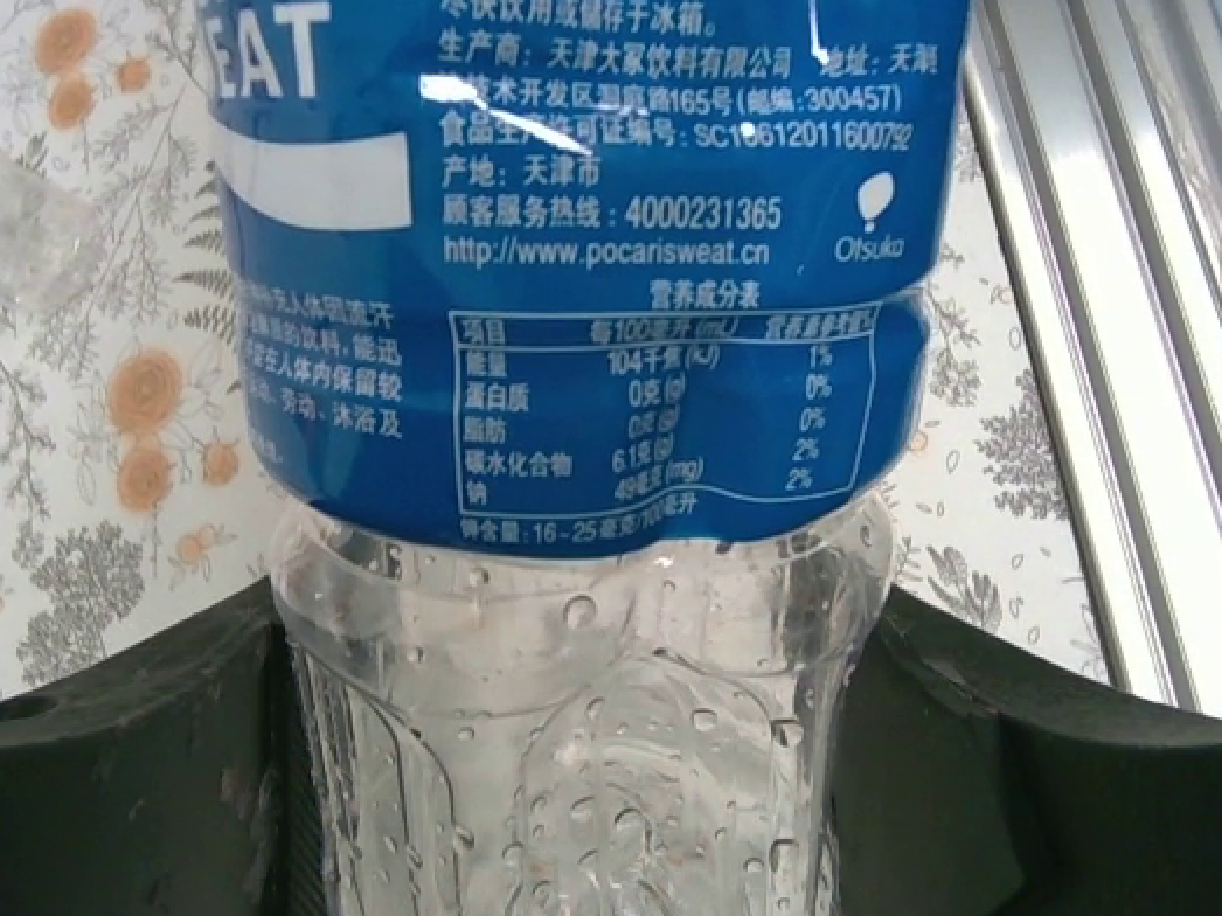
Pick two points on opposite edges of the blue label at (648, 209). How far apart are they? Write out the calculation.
Actual size ≈ 5.2 cm
Edge pixels: (225, 209), (940, 209)
Size in the image = 940 − 225 = 715 px
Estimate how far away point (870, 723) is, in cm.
10.0
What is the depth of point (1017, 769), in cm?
6.4
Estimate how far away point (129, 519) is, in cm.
40.7
